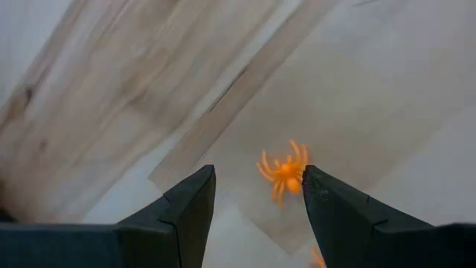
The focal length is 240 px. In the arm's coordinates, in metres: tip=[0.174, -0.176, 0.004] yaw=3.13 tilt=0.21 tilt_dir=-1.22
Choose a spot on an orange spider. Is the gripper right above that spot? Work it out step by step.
Orange spider: pixel (283, 173)
Going straight down, the gripper lands at: (261, 167)
Offset right in the image ≈ 0.011 m
Offset up in the image ≈ -0.004 m
Image right, in the arm's axes = (cos(yaw), sin(yaw)) = (cos(3.13), sin(3.13)) = (-1.000, 0.012)
Image up, in the arm's axes = (-sin(yaw), cos(yaw)) = (-0.012, -1.000)
Move = offset right · image right + offset up · image up = 0.011 · (-1.000, 0.012) + (-0.004) · (-0.012, -1.000) = (-0.011, 0.004) m
Target = tip + move = (0.174, -0.176) + (-0.011, 0.004) = (0.163, -0.172) m
Length of the move = √((-0.011)² + 0.004²) = 0.012 m
Lined up (within 0.02 m)? 0.012 < 0.02, so yes
